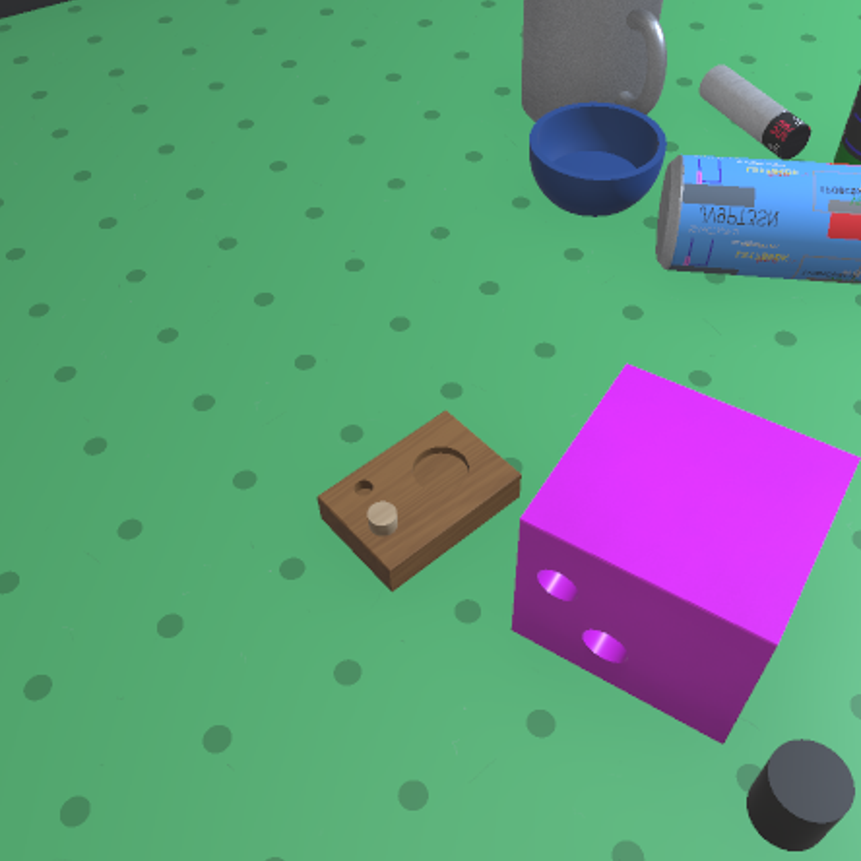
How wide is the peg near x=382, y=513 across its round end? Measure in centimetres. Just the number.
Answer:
1
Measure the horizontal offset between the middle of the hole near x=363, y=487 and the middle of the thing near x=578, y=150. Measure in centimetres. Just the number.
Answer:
24
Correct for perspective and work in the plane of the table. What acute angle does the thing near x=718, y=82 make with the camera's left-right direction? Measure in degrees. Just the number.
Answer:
63
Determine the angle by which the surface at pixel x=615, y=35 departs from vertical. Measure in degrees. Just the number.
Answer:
1
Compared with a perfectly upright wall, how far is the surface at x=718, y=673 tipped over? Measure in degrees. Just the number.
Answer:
0
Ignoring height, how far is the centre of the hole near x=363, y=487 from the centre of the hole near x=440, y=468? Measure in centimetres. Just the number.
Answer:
3
